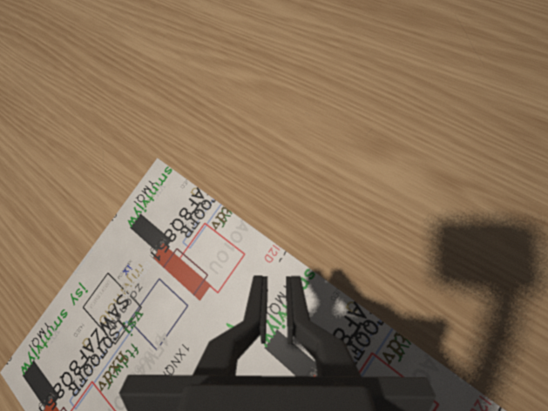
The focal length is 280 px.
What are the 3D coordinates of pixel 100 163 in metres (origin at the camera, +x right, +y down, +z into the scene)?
(-0.153, -0.037, 0.245)

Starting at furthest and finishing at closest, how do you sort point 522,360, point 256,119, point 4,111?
point 4,111 → point 256,119 → point 522,360

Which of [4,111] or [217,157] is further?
[4,111]

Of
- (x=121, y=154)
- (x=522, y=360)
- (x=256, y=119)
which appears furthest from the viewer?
(x=121, y=154)

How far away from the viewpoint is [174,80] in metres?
0.25

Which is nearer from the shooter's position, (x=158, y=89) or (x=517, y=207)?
(x=517, y=207)

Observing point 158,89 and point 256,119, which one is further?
point 158,89

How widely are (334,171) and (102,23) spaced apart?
0.29 m

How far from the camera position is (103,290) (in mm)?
214

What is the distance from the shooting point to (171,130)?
23.5 cm

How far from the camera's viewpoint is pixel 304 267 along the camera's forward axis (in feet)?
0.60

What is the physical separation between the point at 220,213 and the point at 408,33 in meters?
0.19

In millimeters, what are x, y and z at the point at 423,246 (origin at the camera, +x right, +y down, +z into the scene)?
(91, 25, 168)

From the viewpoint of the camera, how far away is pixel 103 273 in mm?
218

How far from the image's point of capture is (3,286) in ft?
0.79

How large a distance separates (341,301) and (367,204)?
2.54 inches

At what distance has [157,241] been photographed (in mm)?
213

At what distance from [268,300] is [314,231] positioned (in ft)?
0.18

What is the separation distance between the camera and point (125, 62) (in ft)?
0.87

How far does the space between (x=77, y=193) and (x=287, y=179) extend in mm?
186

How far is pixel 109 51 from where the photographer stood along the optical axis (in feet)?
0.90

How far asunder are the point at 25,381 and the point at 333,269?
249mm

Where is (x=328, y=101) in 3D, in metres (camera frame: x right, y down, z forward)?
(0.041, -0.077, 0.206)
